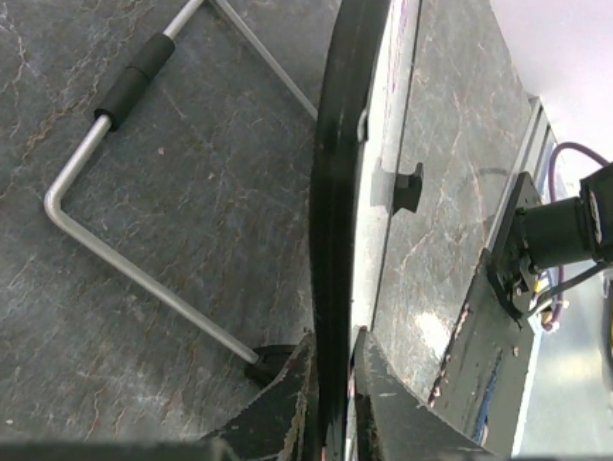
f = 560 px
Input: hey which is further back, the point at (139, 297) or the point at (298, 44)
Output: point at (298, 44)
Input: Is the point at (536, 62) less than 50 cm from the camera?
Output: no
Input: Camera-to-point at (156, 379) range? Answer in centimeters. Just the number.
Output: 20.4
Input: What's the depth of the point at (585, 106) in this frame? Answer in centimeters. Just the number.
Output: 72.8
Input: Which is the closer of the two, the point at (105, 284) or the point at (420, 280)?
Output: point at (105, 284)
